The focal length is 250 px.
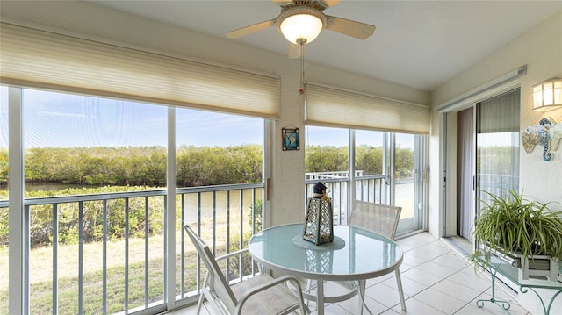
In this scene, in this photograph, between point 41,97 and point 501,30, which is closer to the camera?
point 41,97

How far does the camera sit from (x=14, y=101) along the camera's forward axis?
160 centimetres

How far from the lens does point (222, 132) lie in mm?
2404

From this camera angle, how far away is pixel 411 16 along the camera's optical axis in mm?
2057

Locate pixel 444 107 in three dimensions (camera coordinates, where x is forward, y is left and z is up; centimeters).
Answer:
(363, -240, 73)

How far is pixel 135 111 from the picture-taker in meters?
2.00

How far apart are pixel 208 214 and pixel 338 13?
2112 mm

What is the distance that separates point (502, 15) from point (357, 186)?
2385 mm

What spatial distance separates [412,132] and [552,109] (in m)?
1.88

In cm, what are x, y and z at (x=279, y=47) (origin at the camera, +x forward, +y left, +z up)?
(250, 1, 111)

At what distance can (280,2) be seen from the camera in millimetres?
1240

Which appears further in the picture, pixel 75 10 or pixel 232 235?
pixel 232 235

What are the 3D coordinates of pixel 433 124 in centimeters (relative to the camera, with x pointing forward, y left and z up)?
(395, -243, 53)

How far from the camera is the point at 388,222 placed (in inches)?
84.0

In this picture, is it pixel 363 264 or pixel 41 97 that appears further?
pixel 41 97

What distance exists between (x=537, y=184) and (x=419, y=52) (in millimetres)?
1657

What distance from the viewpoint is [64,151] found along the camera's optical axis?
5.81ft

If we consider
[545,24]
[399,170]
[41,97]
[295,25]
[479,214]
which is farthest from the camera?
[399,170]

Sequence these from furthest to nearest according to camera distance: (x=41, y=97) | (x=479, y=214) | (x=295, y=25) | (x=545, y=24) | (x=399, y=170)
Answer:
(x=399, y=170)
(x=479, y=214)
(x=545, y=24)
(x=41, y=97)
(x=295, y=25)

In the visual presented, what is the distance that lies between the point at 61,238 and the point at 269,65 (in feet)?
7.44

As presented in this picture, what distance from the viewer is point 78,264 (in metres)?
1.90

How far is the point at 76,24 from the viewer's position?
1713 millimetres

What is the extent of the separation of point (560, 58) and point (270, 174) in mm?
2543
